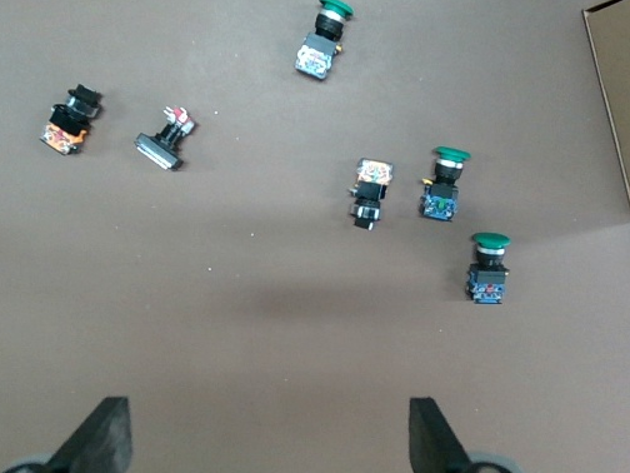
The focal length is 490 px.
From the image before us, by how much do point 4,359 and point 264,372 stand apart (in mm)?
337

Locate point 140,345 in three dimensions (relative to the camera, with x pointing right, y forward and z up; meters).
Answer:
(-0.220, 0.599, -0.138)

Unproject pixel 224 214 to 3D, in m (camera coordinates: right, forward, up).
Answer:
(-0.107, 0.565, 0.026)

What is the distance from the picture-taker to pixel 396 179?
557mm

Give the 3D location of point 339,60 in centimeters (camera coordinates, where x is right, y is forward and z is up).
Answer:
(2.6, 53.0, 19.2)

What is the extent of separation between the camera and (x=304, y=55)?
0.51m

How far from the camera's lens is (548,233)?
57.1 cm

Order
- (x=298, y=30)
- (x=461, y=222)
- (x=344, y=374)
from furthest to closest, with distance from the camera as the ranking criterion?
(x=344, y=374)
(x=461, y=222)
(x=298, y=30)

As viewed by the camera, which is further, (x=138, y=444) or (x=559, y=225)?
(x=138, y=444)

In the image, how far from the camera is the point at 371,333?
0.60 meters

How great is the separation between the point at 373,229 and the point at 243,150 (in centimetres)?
17.5

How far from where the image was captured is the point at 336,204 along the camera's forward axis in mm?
563

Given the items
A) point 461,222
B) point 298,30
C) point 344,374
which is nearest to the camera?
point 298,30

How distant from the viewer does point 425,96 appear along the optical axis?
53.8cm

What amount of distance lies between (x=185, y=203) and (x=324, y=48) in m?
0.23

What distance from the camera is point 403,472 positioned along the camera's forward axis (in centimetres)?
63.7

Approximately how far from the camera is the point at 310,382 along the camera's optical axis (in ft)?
2.00

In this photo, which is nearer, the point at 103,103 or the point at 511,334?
the point at 103,103

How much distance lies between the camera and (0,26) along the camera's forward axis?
51.9 cm

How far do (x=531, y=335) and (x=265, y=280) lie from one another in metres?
0.33

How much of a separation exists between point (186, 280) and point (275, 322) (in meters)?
0.12

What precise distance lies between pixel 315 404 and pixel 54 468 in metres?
0.53
